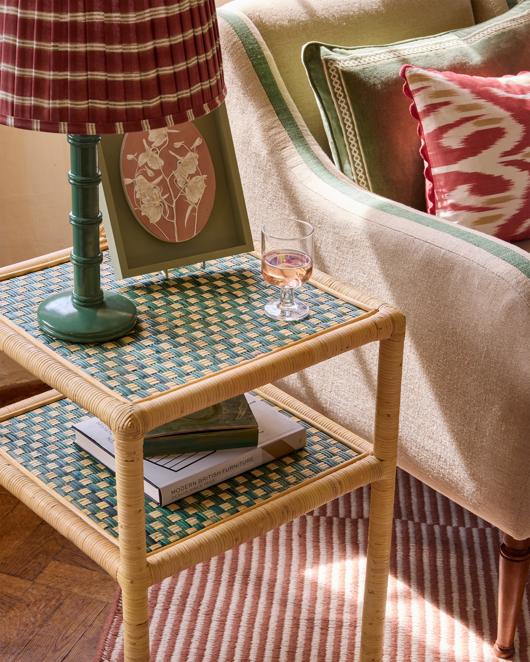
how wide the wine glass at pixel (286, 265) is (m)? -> 0.07m.
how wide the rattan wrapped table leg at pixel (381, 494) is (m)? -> 0.03m.
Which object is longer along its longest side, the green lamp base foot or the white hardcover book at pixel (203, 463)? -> The white hardcover book.
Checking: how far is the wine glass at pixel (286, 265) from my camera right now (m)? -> 1.55m.
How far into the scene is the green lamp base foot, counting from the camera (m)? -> 1.50m.
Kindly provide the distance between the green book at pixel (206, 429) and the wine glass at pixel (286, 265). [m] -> 0.24m.
